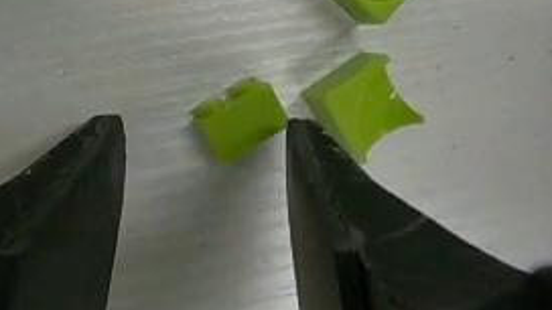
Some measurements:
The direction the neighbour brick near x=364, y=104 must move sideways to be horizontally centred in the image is left.
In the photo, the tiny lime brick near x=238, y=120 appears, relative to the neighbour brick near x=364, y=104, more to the left.
